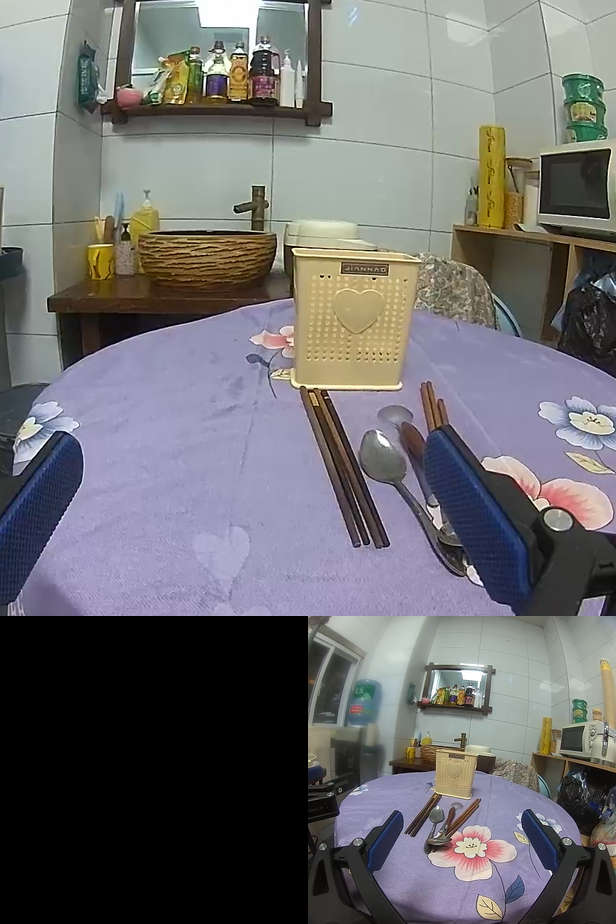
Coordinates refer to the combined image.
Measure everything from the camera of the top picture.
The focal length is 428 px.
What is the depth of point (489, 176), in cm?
123.6
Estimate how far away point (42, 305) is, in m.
1.045
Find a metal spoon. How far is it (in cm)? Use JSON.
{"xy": [384, 460], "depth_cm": 31.3}
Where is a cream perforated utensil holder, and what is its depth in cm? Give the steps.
Location: (349, 321)
Edge pixels: (296, 317), (410, 323)
Apparent span = sqrt((410 - 296)^2 + (323 - 317)^2) = 114 px
Real span ≈ 13.1 cm
Depth = focal length * real span / apparent span = 428 * 13.1 / 114 = 49.2 cm
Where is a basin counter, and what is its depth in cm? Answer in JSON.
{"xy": [95, 299], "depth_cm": 98.9}
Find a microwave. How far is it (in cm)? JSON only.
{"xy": [599, 185], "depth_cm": 79.3}
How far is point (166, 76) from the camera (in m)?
1.229
